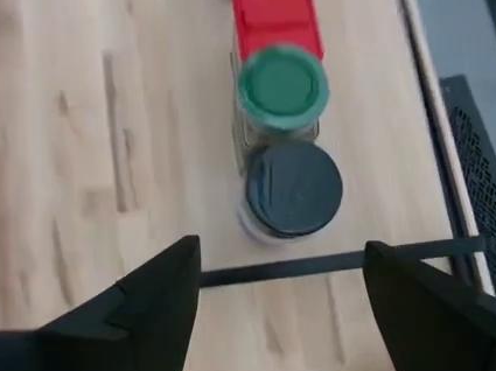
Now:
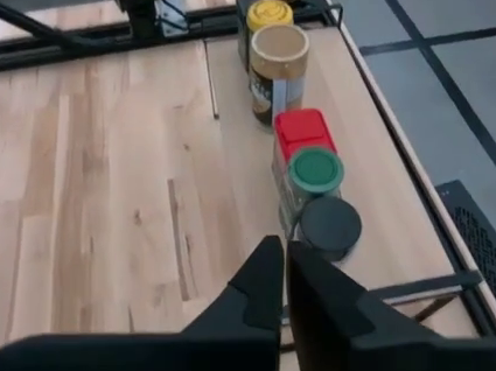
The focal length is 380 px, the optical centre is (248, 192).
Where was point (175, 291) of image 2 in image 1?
[110, 200]
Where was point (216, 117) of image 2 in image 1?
out of view
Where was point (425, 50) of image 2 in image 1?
out of view
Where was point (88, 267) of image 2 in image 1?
[0, 165]
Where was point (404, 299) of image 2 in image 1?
hidden
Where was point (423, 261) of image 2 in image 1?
[414, 215]
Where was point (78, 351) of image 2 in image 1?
on the gripper
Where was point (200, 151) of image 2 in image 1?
[147, 14]
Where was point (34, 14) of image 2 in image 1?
out of view
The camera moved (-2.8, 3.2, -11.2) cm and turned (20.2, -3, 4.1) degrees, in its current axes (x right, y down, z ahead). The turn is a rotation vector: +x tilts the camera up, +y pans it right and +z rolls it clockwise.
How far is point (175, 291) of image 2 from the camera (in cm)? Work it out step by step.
Match in image 1: (110, 200)
Lens distortion: small
Corrected for the turn = (110, 200) rotated by (-20.2, 3, -4.1) degrees = (129, 350)
Shift in y = 350 − 291 = 59 px
Pixels from centre = 350 − 192 = 158 px
Depth = (focal length × move down − pixels from centre × move ahead) ÷ shift = (380 × 3.2 − 158 × (-11.2)) ÷ 59 = (1216 − (-1769.6)) ÷ 59 = 2985.6 ÷ 59 = 50.6 cm
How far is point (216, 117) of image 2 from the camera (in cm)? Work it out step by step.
Match in image 1: out of view, so can't triangulate
Estimated depth ≈ 66.5 cm
